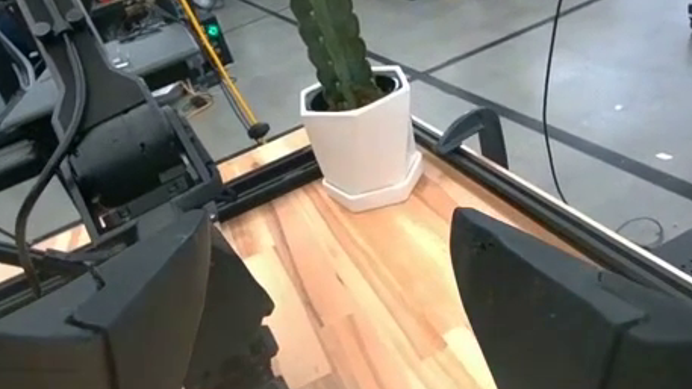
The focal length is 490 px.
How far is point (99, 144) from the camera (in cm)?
29.2
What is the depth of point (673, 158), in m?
1.726
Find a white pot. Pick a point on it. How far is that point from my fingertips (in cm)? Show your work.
Where the fingertips would meet: at (334, 228), depth ≈ 10.9 cm
White pot: at (362, 141), depth ≈ 55.5 cm
Ahead = object depth - fingertip depth = 55.5 - 10.9 = 44.6 cm
Right of the fingertips ≈ 7.6 cm
Down from the fingertips ≈ -2.2 cm
Straight-line distance = √(ahead² + right² + down²) = √(44.6² + 7.6² + (-2.2)²) = 45.3 cm
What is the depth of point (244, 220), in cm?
68.0
